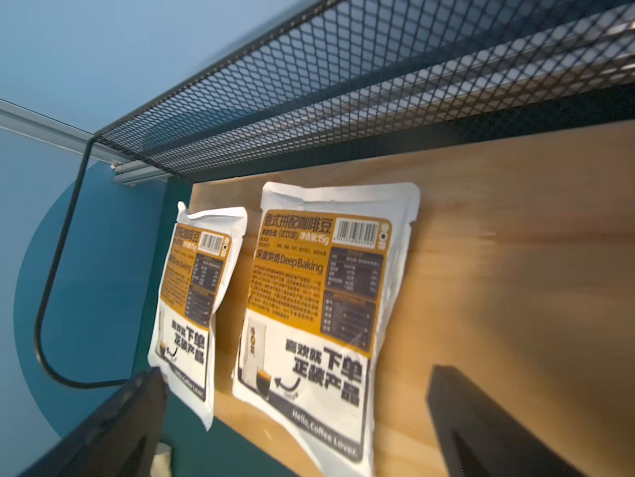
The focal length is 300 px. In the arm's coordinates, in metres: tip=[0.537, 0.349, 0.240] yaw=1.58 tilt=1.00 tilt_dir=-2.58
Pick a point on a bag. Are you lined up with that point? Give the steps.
Bag: pixel (333, 234)
Spot straight below the gripper: (351, 383)
Offset right in the picture: about -0.004 m
Offset up in the picture: about 0.061 m
Picture right, in the arm's axes = (cos(yaw), sin(yaw)) = (cos(1.58), sin(1.58)) = (-0.009, 1.000)
Picture up, in the arm's axes = (-sin(yaw), cos(yaw)) = (-1.000, -0.009)
Move = offset right * picture right + offset up * picture up = -0.004 * (-0.009, 1.000) + 0.061 * (-1.000, -0.009) = (-0.061, -0.005) m
New position = tip + move = (0.537, 0.349) + (-0.061, -0.005) = (0.476, 0.344) m
Distance to move = sqrt((-0.061)^2 + (-0.005)^2) = 0.061 m
Lined up (within 0.02 m)? 0.061 >= 0.02, so no
